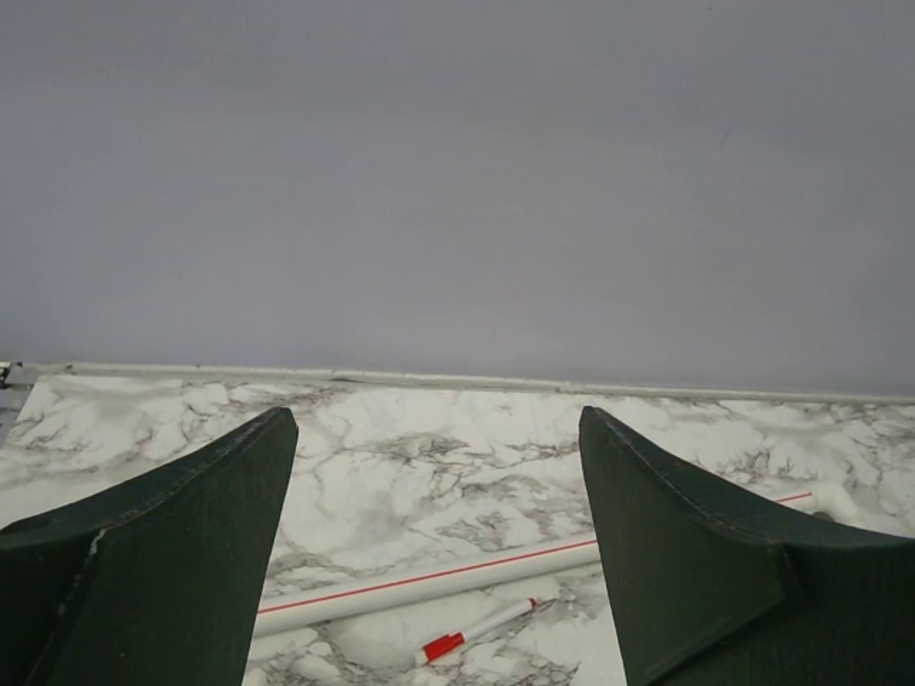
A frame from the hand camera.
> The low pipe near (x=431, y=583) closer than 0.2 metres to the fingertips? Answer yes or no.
No.
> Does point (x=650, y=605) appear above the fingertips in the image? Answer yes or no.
No.
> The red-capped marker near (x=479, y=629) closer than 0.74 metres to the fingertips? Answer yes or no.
Yes.
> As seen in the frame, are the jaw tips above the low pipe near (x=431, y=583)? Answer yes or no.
Yes.
